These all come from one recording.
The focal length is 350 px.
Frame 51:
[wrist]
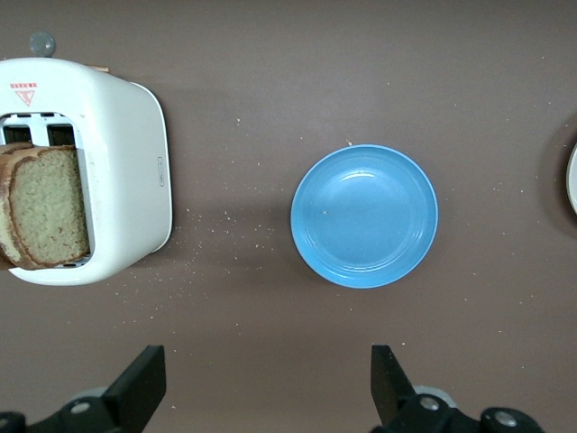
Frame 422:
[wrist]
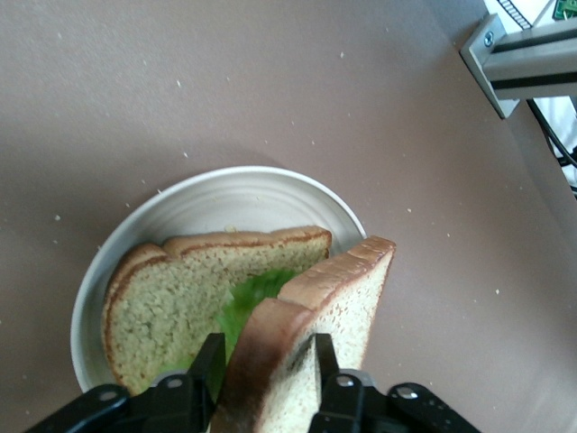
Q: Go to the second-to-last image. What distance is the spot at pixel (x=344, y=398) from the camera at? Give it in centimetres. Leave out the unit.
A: 55.6
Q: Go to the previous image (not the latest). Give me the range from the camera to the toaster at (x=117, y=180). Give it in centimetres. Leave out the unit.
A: 34.4
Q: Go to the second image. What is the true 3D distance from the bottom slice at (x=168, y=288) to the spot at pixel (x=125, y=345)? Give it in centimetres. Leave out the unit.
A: 4.0
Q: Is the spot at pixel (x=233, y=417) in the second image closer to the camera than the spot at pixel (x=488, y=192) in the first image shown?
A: yes
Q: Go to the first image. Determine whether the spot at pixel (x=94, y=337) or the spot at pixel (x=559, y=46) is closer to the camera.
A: spot at pixel (x=559, y=46)
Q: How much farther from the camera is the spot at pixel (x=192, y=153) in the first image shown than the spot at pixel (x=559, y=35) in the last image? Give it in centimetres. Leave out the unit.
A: 24.0
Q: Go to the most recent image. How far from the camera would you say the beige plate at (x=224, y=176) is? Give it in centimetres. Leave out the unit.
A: 20.1
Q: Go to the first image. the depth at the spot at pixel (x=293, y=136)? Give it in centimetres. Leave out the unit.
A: 47.8
